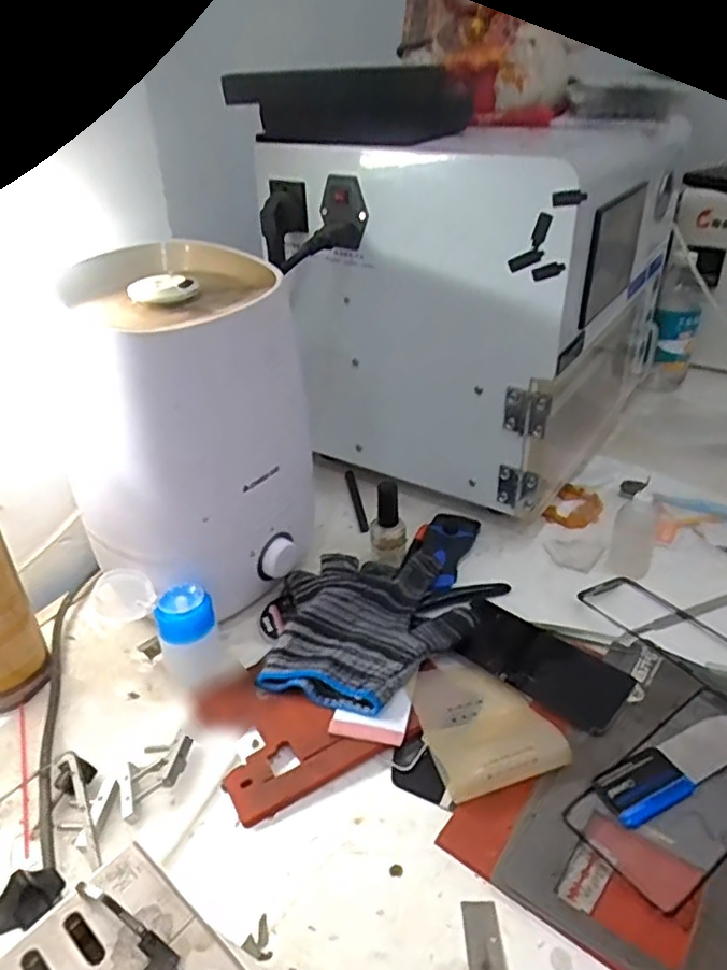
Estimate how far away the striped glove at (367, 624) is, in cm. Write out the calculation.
Edge pixels: (281, 592), (508, 592)
Physical size ≈ 17.7 cm
Size in the image = 508 − 281 = 227 px
Focal length ≈ 670 px
Distance = focal length × physical size / size in the image = 670 × 17.7 / 227 = 52.2 cm
